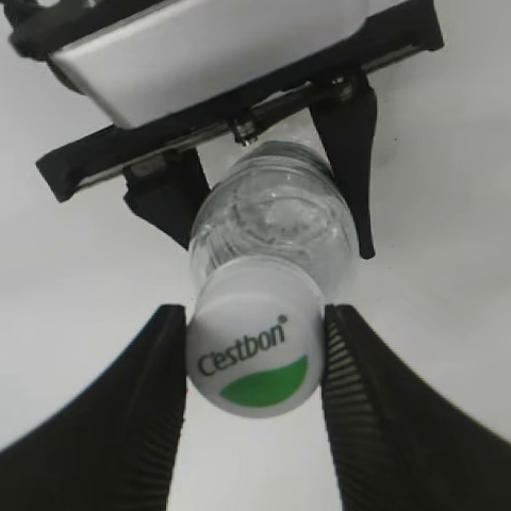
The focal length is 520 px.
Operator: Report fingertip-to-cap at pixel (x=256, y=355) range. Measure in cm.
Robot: 1.9 centimeters
